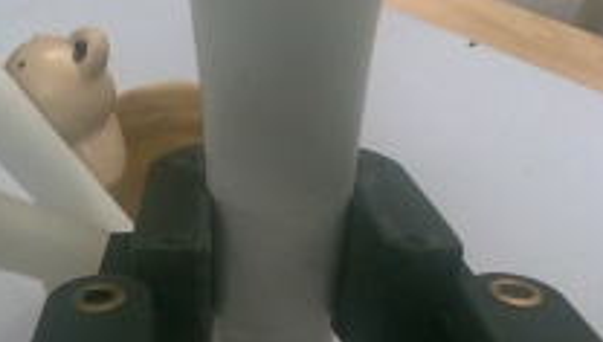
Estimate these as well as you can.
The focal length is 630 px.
1. How far from the spot at 334,224 is the spot at 601,7 in inches?
They're about 61.7 inches apart.
2. Checking: how far is the spot at 195,126 from my camera right now in inches?
The spot at 195,126 sits about 6.8 inches away.
3. Which one is more distant from the lens: the spot at 543,36 or the spot at 601,7?
The more distant is the spot at 601,7.
4. When you look at this photo, can you tell me which of the two, the spot at 105,15 or the spot at 334,224, is positioned farther away from the camera that took it?
I'd go with the spot at 105,15.
